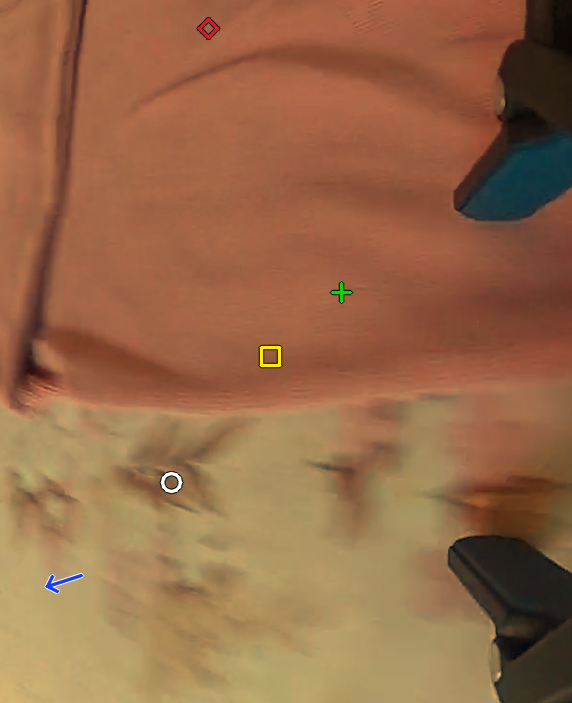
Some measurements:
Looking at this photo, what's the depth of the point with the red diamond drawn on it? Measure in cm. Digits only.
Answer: 23.2
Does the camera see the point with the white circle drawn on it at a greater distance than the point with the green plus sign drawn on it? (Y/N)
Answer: Y
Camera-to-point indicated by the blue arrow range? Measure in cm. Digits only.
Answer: 27.2
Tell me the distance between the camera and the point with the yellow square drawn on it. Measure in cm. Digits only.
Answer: 19.4
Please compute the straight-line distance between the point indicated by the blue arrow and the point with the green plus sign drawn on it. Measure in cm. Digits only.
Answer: 18.5
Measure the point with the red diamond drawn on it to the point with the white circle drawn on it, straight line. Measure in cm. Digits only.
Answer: 15.6
